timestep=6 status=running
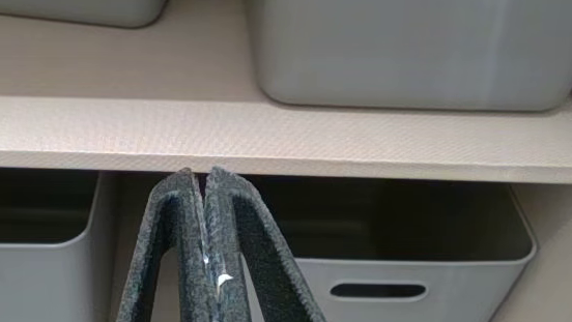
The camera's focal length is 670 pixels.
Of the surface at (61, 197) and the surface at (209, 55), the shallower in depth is the surface at (209, 55).
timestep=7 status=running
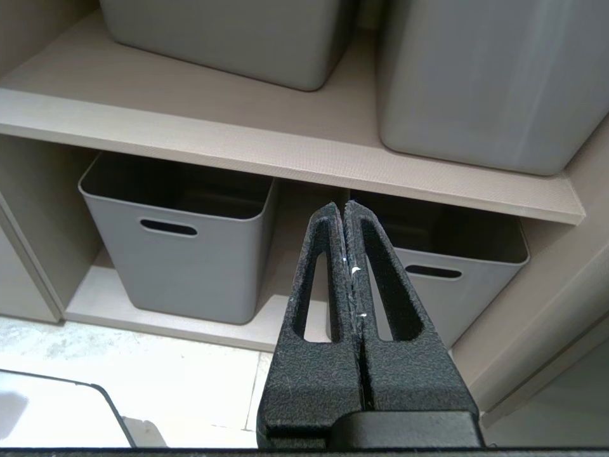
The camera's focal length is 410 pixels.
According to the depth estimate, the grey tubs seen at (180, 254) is 61 centimeters from the camera.
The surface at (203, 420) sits 68 centimeters from the camera.
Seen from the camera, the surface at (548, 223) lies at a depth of 54 centimeters.
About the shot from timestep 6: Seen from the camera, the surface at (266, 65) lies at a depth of 50 centimeters.
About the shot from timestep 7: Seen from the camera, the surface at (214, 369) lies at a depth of 74 centimeters.
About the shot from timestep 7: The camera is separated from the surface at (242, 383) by 73 centimeters.
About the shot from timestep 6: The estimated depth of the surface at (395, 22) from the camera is 47 centimeters.
